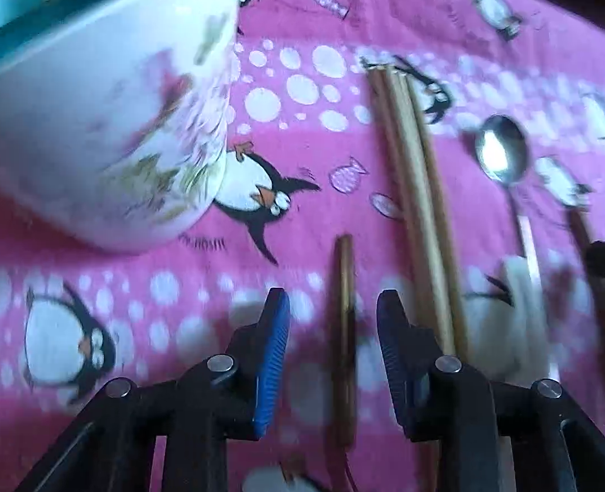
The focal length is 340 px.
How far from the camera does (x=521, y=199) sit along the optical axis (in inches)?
6.29

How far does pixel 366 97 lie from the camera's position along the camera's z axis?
0.174m

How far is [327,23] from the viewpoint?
0.176 metres

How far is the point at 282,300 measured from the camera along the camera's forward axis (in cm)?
11.7

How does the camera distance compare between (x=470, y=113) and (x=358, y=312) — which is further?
(x=470, y=113)

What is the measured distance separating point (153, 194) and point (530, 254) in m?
0.170

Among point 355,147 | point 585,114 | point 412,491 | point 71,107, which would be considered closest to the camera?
point 71,107

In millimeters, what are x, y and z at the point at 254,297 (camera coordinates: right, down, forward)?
(-19, 20, 132)

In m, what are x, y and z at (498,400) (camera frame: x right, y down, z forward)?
(0.047, 0.039, 0.069)

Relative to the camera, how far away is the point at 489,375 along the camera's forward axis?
12.4 centimetres

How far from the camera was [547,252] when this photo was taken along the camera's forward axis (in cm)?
14.8

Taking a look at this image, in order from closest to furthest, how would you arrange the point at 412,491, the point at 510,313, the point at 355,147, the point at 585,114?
the point at 412,491 → the point at 510,313 → the point at 355,147 → the point at 585,114

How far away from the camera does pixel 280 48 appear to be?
0.177 meters

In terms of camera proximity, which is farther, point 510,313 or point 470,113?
point 470,113

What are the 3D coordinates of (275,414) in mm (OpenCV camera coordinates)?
(-11, 62, 115)

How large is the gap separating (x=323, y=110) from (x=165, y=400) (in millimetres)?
150

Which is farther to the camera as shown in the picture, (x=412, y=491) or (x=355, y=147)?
(x=355, y=147)

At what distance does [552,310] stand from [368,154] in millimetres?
124

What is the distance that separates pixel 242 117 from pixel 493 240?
0.140m

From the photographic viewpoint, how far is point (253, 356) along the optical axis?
8.7 cm

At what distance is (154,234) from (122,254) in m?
0.023

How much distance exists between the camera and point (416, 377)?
74mm

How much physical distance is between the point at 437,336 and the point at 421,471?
0.057m
